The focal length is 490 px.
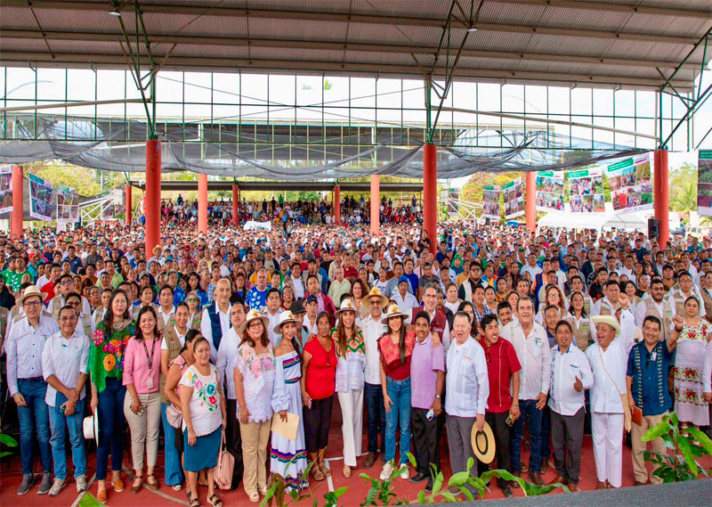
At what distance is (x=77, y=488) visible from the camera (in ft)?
14.3

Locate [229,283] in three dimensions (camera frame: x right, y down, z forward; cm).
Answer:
(-139, 33, 543)

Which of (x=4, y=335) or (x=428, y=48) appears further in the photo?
(x=428, y=48)

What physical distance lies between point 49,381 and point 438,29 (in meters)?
11.5

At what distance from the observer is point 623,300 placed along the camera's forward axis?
18.6 feet

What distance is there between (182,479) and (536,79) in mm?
14436

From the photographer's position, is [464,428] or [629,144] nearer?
[464,428]

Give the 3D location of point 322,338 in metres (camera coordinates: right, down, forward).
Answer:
(-0.31, 0.79, 4.61)

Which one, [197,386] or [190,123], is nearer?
[197,386]

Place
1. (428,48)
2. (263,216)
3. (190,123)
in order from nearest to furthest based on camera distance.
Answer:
(428,48), (190,123), (263,216)

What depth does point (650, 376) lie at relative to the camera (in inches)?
175

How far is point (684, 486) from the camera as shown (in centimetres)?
119

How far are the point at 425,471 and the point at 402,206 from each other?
3221cm

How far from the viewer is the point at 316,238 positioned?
1792 cm

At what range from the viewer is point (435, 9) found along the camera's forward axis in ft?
37.7

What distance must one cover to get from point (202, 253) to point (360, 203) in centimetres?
2699

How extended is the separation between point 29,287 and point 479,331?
4284 millimetres

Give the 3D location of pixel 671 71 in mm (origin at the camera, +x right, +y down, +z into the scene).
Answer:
(9514, -5475, 14906)

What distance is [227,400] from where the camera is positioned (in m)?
4.67

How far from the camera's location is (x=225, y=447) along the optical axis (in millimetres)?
4500

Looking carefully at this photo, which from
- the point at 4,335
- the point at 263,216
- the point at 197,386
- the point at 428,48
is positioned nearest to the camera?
the point at 197,386

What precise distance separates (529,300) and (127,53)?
12.5 m

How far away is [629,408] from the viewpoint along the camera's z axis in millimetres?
4324
